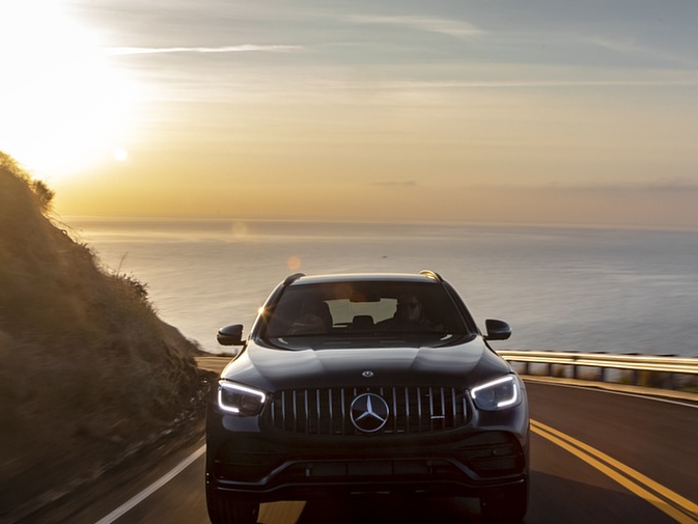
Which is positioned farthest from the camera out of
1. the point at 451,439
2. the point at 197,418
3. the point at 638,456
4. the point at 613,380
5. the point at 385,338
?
the point at 613,380

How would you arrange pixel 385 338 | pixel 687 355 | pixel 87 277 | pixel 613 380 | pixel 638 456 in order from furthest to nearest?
pixel 687 355
pixel 613 380
pixel 87 277
pixel 638 456
pixel 385 338

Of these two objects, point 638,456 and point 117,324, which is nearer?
point 638,456

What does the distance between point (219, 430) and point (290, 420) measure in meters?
0.50

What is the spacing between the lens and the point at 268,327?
8.07 metres

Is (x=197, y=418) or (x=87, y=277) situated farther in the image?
(x=87, y=277)

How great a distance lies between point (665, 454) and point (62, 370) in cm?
695

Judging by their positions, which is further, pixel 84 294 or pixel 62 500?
pixel 84 294

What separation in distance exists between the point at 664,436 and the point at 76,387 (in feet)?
24.3

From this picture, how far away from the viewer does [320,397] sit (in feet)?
20.3

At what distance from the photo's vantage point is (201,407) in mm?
16417

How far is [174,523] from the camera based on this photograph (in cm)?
695

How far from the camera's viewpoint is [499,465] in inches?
245

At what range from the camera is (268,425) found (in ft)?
20.2

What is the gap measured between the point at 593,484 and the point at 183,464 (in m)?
3.95

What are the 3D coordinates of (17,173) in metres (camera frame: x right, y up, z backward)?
(-6.43, 1.71, -18.68)

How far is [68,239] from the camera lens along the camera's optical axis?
19.3m

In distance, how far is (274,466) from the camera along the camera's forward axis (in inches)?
239

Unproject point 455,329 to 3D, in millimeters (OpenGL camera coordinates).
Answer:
(862, -548, -7985)

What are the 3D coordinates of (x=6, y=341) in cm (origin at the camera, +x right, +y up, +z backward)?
(-390, -91, -1094)

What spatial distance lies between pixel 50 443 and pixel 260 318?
3.16 meters

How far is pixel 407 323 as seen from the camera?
27.0 feet

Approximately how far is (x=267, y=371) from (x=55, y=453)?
416 centimetres
